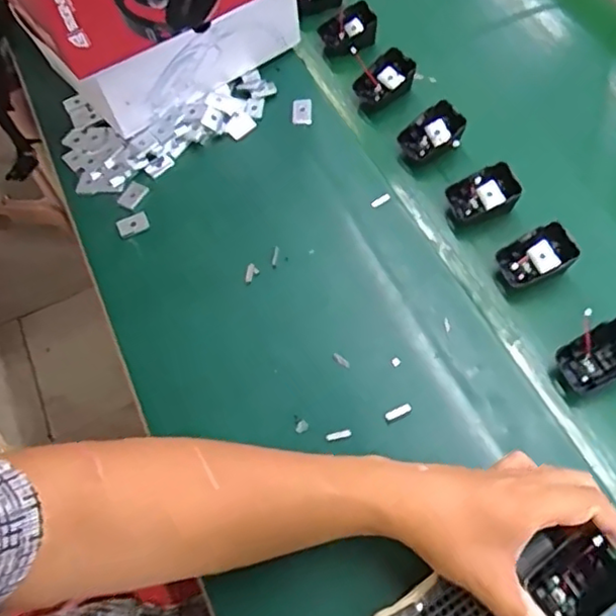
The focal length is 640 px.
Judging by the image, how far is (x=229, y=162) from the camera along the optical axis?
67.3 centimetres

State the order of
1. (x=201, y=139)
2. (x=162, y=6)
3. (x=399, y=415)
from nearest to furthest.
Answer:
(x=399, y=415) < (x=162, y=6) < (x=201, y=139)

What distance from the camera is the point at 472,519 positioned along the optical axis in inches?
16.69

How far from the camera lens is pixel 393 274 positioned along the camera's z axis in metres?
0.59

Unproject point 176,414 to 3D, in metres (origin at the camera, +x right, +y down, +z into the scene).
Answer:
(-0.108, 0.086, 0.558)

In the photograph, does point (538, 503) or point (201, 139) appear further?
point (201, 139)

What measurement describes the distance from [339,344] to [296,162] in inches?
8.03

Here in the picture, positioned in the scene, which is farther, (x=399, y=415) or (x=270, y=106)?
(x=270, y=106)

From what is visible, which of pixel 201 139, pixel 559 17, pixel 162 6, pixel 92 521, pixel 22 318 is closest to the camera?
pixel 92 521

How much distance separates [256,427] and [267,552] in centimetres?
12.4

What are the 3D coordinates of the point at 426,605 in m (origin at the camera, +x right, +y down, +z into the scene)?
(0.083, 0.203, 0.461)

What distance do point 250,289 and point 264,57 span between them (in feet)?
0.95

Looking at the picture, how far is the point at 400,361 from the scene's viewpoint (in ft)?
1.81

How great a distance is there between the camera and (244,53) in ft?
2.25

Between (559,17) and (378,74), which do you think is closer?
(378,74)

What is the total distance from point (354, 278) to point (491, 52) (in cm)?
46.3

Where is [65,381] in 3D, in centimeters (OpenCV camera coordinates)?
(-46.3, 13.7, 130.2)

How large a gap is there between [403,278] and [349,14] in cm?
35.6

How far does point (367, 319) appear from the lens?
578 millimetres

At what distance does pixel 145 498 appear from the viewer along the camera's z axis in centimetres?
41.5

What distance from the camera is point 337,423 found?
0.54 m

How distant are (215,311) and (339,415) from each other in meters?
0.15

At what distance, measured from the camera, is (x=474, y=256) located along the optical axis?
0.61 m
